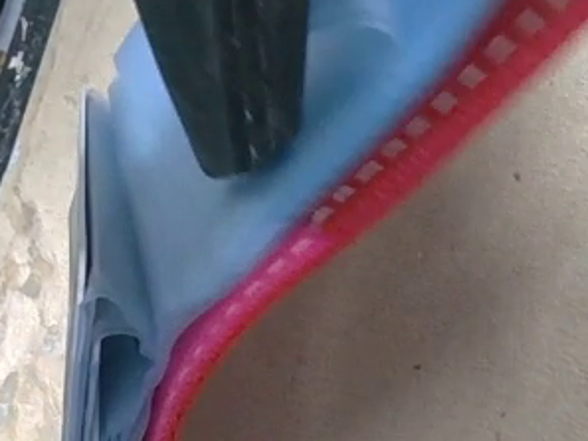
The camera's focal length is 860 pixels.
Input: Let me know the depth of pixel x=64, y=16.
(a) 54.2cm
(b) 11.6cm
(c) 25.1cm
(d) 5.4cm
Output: c
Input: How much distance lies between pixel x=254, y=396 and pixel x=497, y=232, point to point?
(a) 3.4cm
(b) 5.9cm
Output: b
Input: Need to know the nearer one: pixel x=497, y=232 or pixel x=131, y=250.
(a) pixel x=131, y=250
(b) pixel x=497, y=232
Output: a
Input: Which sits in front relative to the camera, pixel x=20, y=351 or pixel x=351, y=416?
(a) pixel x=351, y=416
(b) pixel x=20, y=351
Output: a
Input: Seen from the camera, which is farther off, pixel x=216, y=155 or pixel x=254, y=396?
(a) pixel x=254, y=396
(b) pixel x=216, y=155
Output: a
